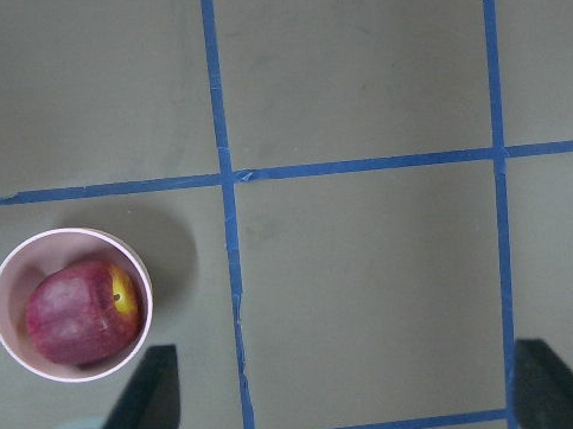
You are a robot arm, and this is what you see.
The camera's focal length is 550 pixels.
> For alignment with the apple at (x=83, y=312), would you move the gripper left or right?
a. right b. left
b. left
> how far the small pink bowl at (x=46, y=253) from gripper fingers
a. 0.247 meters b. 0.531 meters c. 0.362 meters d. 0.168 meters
c. 0.362 meters
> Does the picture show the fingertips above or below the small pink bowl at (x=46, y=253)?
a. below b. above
a. below
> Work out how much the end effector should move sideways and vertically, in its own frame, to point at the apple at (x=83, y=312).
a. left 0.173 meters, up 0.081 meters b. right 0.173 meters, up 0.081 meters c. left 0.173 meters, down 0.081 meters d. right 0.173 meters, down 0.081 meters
c. left 0.173 meters, down 0.081 meters
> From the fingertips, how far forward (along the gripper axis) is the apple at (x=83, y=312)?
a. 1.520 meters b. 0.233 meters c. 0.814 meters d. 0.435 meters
b. 0.233 meters
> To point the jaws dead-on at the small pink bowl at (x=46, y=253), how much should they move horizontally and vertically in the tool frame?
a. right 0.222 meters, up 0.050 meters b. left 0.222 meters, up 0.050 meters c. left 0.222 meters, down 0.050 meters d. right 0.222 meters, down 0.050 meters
c. left 0.222 meters, down 0.050 meters
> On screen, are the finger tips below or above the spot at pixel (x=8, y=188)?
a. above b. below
b. below
